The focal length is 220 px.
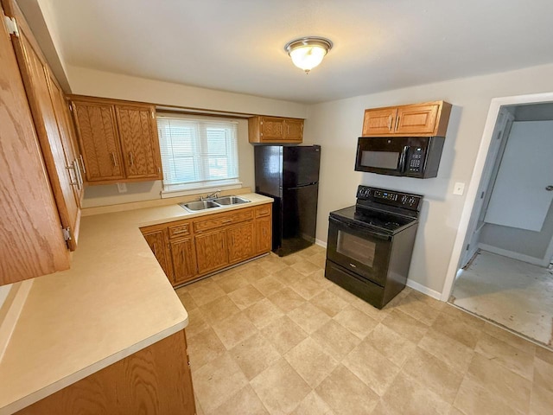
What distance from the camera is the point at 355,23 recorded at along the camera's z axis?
3.89 feet

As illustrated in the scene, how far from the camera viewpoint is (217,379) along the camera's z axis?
1.62 meters

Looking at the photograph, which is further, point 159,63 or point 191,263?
point 191,263

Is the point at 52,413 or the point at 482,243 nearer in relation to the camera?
the point at 52,413

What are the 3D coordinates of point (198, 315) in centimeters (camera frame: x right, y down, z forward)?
(-79, 109, 221)

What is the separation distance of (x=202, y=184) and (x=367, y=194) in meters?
2.27

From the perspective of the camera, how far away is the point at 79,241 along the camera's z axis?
175 centimetres

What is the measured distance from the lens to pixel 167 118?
2664 mm

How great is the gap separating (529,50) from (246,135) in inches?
113

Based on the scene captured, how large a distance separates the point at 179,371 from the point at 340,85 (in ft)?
9.08

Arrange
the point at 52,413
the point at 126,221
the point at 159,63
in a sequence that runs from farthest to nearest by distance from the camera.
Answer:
the point at 126,221 > the point at 159,63 > the point at 52,413

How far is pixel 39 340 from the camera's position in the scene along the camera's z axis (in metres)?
0.87

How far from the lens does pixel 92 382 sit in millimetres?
822

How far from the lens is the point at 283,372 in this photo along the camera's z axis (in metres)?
1.67

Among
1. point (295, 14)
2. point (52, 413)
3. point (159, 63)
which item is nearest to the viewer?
point (52, 413)

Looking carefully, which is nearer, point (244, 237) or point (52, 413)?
point (52, 413)

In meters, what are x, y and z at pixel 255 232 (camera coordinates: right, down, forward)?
(-0.30, 0.35, 3.13)

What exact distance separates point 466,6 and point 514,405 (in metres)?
2.41

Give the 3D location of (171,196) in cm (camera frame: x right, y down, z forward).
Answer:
(-137, -14, 286)

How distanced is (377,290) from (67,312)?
7.96 feet

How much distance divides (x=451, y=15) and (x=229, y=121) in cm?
261

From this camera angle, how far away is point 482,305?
7.80ft

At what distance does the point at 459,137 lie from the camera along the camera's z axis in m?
2.16
